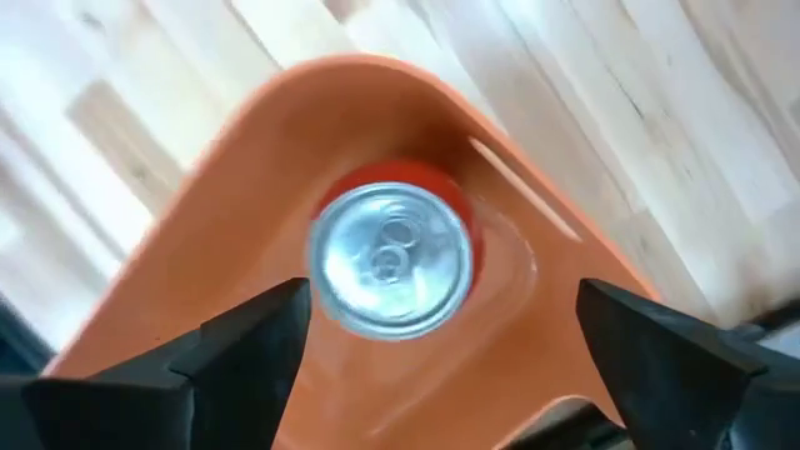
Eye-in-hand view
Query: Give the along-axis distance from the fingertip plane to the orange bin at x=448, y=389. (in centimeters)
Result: around 12.5 cm
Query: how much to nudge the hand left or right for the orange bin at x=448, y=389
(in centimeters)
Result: right by 1.7 cm
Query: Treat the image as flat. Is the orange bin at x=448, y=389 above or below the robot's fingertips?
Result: below
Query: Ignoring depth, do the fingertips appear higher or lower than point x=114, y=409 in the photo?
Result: higher
